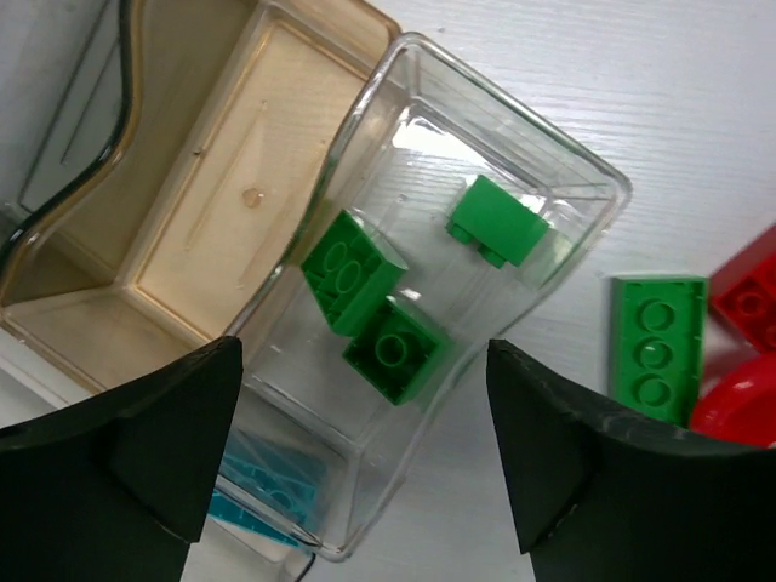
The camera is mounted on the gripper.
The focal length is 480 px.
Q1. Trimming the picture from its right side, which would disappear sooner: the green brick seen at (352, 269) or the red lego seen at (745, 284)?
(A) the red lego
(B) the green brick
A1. A

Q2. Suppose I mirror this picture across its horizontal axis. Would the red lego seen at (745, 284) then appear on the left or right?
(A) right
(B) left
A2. A

